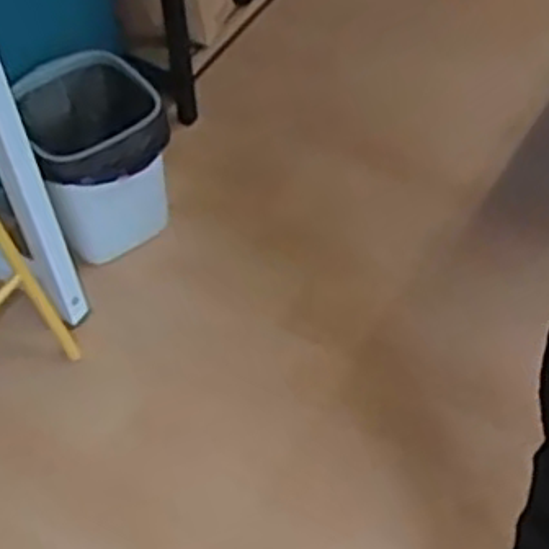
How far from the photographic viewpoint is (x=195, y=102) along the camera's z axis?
1905 millimetres

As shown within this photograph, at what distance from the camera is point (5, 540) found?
4.363 feet

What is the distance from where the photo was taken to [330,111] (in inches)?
79.42

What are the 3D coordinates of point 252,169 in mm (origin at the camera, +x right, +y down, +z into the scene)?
(-45, -207, 1907)

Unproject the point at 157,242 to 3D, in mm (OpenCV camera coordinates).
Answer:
(-216, -57, 1744)

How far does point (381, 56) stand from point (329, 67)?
13.2 centimetres

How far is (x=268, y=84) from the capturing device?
198.2 cm

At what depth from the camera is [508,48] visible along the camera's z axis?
2169 mm

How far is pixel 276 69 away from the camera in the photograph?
78.81 inches

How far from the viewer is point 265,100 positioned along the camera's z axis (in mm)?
1962

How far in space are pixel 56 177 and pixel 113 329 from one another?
287mm

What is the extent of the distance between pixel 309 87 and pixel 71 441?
94.0cm

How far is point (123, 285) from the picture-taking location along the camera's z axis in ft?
5.47

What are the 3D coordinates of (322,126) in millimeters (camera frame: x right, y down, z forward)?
(99, -304, 1999)

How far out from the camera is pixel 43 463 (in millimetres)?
1435
